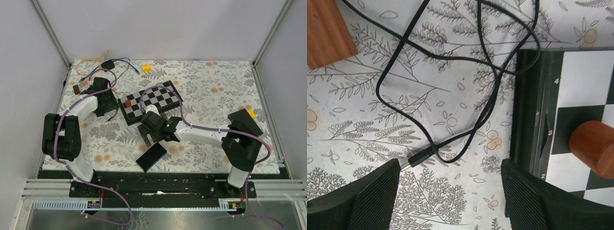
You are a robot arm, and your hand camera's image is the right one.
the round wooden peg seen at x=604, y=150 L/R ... right
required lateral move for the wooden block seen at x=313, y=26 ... left
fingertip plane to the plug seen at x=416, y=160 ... 2.1 centimeters
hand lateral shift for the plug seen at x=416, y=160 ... left by 2.9 centimeters
